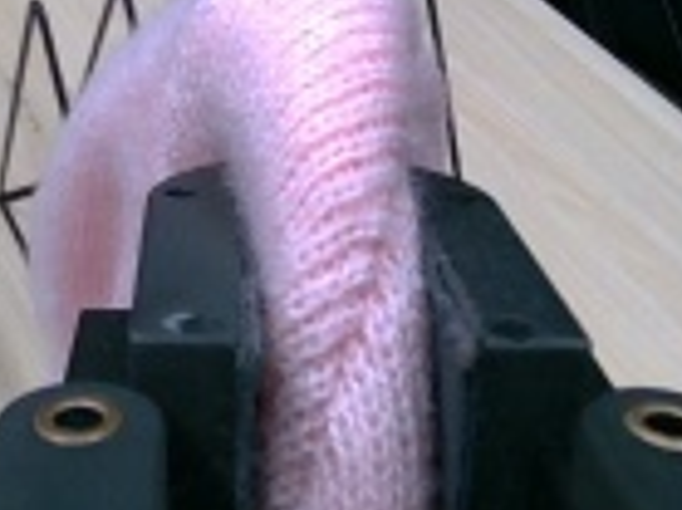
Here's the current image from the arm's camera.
Point to the pink knit, then give the depth in meters.
(321,193), 0.091 metres
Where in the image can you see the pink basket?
There isn't a pink basket in this view.
Camera-to-spot at (532,51) range, in meters?
Its depth is about 0.667 metres.
Find the depth of the spot at (296,384). (in meters)
It's about 0.087 metres away.
